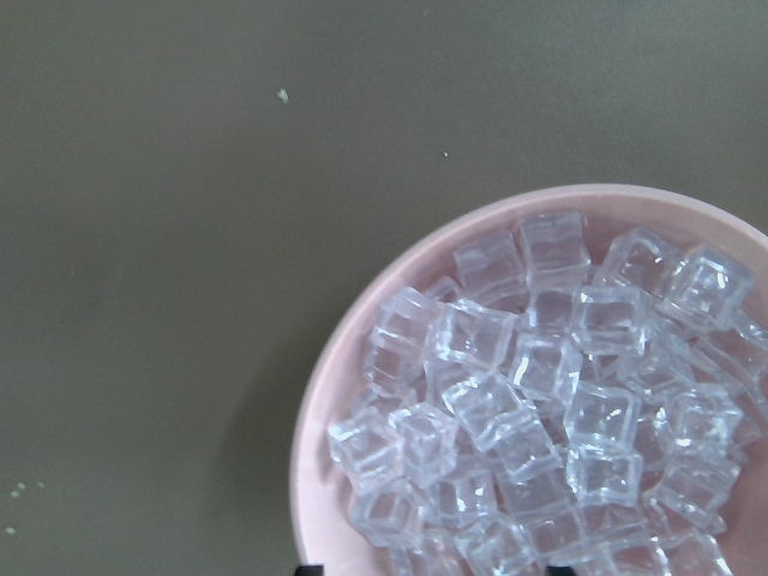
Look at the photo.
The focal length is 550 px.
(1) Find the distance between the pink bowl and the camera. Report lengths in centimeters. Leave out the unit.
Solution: 19.6
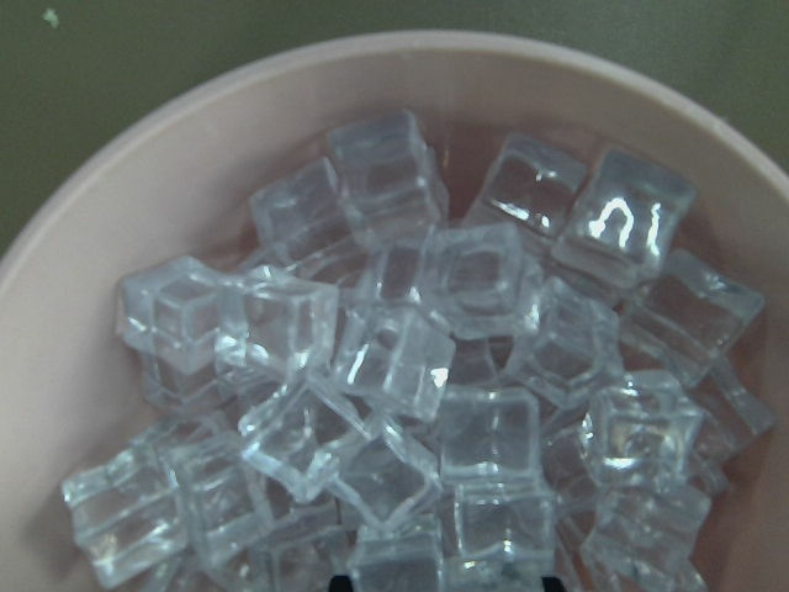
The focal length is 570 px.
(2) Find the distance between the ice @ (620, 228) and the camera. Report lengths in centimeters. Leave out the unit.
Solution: 12.9
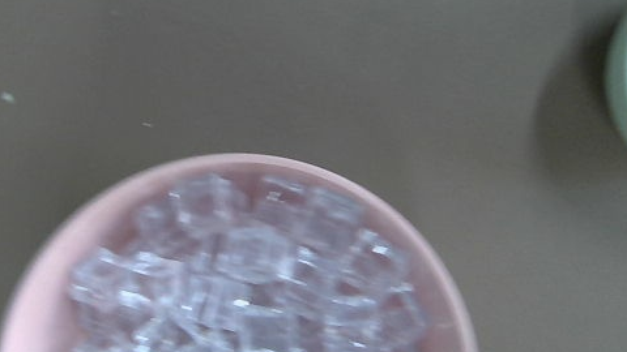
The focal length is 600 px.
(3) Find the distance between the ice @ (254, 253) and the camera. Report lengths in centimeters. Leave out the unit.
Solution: 27.1
